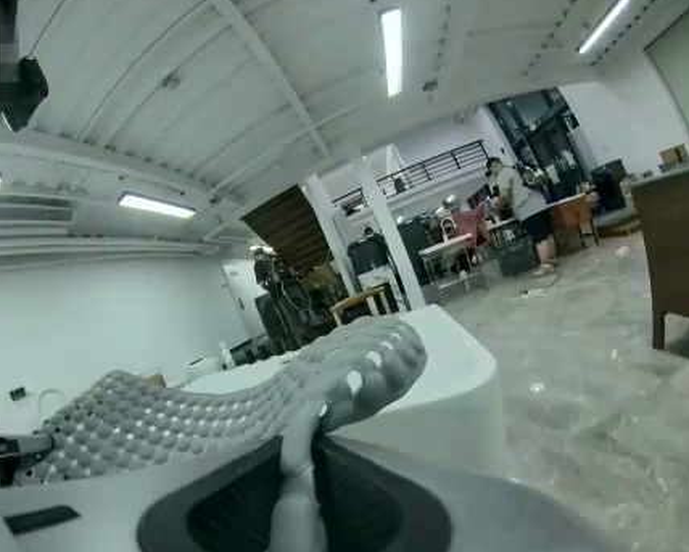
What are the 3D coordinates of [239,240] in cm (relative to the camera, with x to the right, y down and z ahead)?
(-229.7, -83.9, 506.1)

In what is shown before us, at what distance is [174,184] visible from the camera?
2473 mm

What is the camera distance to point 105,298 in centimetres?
238.5

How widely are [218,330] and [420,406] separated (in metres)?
4.81

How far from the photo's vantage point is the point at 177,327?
343.2 centimetres

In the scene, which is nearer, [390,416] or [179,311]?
[390,416]

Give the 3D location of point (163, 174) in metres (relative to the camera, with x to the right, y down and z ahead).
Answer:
(-2.017, -1.266, 2.282)

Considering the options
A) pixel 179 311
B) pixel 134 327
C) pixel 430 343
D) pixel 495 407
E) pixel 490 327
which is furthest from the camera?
pixel 179 311

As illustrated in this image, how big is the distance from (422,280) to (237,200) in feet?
10.63

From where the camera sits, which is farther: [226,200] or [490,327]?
[226,200]

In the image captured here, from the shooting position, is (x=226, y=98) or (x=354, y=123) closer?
(x=226, y=98)

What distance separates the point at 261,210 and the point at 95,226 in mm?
2871

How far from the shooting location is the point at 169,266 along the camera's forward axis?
12.226ft

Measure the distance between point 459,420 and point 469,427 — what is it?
26 mm

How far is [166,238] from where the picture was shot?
371.0 cm

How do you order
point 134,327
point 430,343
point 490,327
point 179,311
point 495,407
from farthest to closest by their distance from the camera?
point 179,311 > point 134,327 > point 490,327 > point 430,343 > point 495,407

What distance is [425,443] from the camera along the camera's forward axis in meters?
0.38

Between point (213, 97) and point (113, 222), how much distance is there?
89.09 inches

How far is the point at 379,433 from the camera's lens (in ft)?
1.31

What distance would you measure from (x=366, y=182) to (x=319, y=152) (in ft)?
3.04

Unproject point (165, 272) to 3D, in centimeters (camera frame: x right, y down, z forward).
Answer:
(-311.9, -15.4, 356.6)

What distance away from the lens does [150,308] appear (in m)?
3.05

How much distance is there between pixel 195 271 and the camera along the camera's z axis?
4.30 meters
